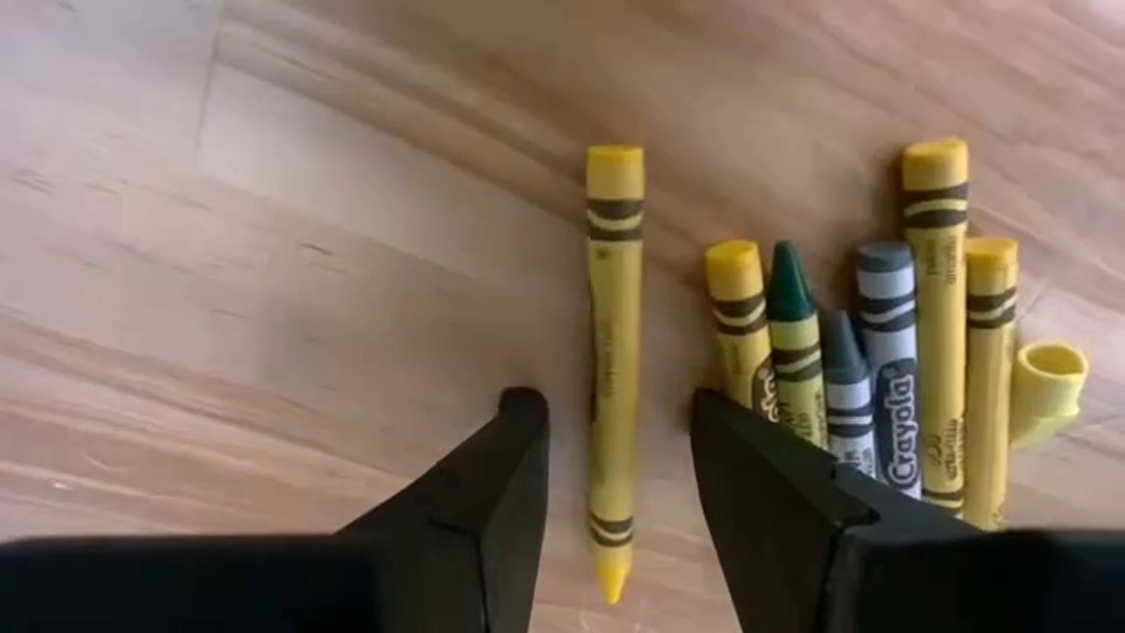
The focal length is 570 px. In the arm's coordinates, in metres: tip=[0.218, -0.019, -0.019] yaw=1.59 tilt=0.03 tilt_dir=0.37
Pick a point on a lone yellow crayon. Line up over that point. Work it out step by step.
Lone yellow crayon: at (612, 368)
Going straight down, the gripper lands at: (628, 413)
Offset right in the picture: about -0.004 m
Offset up in the picture: about 0.012 m
Picture right, in the arm's axes = (cos(yaw), sin(yaw)) = (cos(1.59), sin(1.59)) = (-0.019, 1.000)
Picture up, in the arm's axes = (-sin(yaw), cos(yaw)) = (-1.000, -0.019)
Move = offset right * picture right + offset up * picture up = -0.004 * (-0.019, 1.000) + 0.012 * (-1.000, -0.019) = (-0.012, -0.004) m
Target = tip + move = (0.218, -0.019) + (-0.012, -0.004) = (0.206, -0.023) m
Length of the move = sqrt((-0.012)^2 + (-0.004)^2) = 0.013 m
Lined up to begin with (within 0.02 m)? 0.013 < 0.02, so yes
